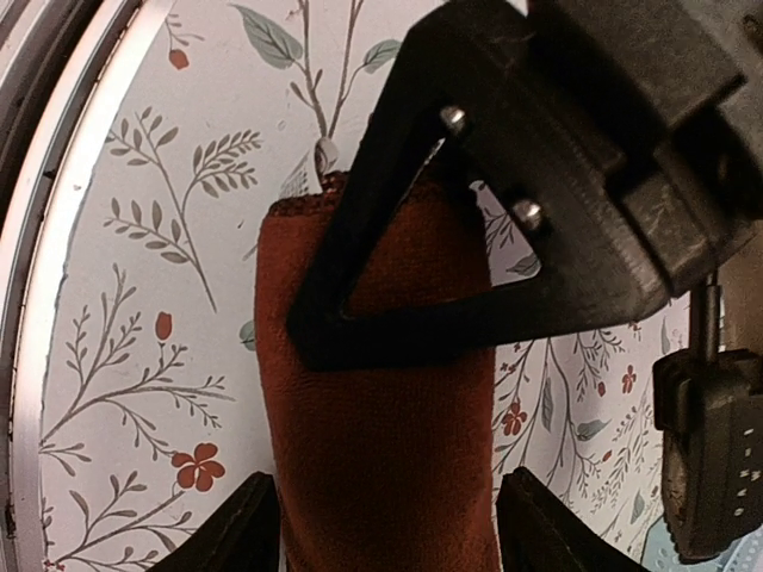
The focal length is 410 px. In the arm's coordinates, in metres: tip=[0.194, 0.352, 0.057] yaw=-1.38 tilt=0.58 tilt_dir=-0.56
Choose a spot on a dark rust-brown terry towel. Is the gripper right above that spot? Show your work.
Dark rust-brown terry towel: at (385, 483)
Where the gripper would land: (388, 490)
Gap right in the picture ~ -0.003 m
Gap up in the picture ~ 0.006 m
Picture right, in the arm's axes = (cos(yaw), sin(yaw)) = (cos(-1.38), sin(-1.38)) = (0.190, -0.982)
Picture up, in the arm's axes = (-sin(yaw), cos(yaw)) = (0.982, 0.190)
Move = gap right * picture right + gap up * picture up = -0.003 * (0.190, -0.982) + 0.006 * (0.982, 0.190) = (0.005, 0.004) m
Target = tip + move = (0.194, 0.352) + (0.005, 0.004) = (0.199, 0.356) m
Length of the move = sqrt(0.005**2 + 0.004**2) = 0.006 m
Lined up (within 0.02 m)? 0.006 < 0.02, so yes
